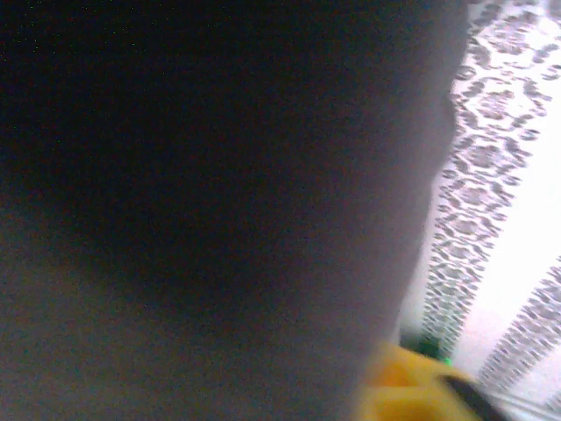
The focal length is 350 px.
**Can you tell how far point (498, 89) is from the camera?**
about 27.4 centimeters

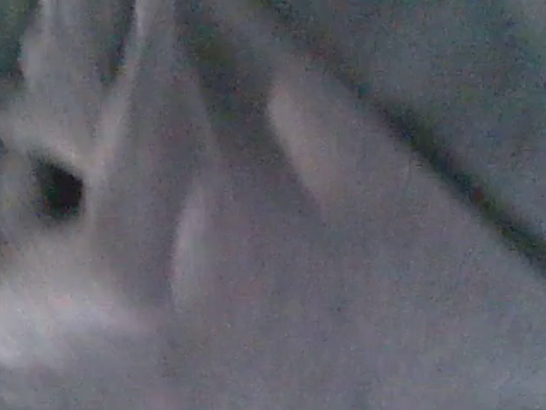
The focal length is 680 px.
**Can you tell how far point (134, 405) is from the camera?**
about 16.0 centimeters

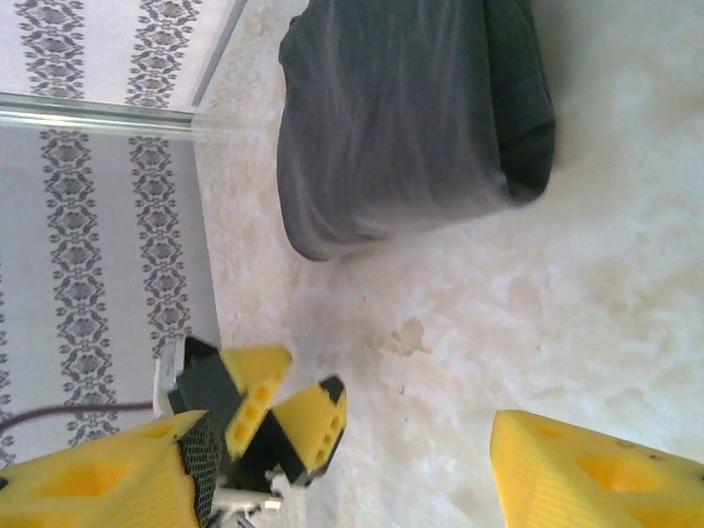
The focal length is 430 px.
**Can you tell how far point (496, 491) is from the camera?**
about 26.6 centimeters

